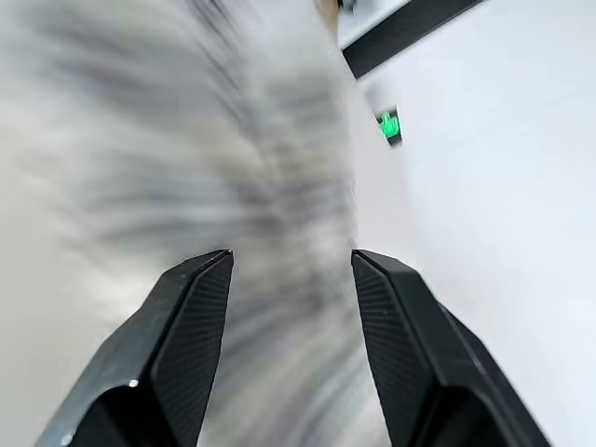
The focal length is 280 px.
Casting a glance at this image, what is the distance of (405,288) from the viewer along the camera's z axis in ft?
0.216

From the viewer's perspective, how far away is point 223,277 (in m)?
0.088

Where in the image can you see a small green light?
[388,123]

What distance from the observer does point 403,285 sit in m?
0.067

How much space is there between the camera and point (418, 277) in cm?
7.1

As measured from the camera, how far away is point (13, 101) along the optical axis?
80mm

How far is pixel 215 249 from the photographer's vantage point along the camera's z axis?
0.337ft

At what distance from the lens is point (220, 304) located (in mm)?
86

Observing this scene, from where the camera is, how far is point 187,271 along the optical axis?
0.075 m
